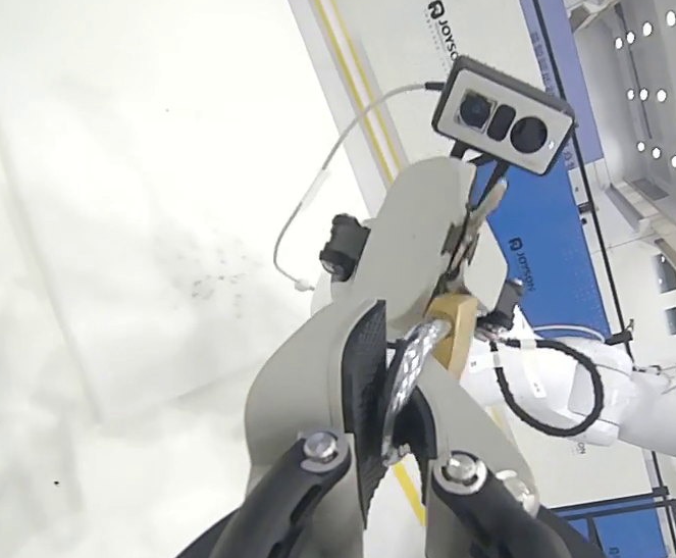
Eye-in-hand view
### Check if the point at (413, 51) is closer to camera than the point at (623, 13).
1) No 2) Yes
2)

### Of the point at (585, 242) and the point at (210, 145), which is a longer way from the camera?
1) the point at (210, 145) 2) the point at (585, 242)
2)

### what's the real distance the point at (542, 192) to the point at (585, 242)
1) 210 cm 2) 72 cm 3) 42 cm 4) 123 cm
3)

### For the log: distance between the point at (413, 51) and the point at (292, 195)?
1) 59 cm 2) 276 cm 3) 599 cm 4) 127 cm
2)

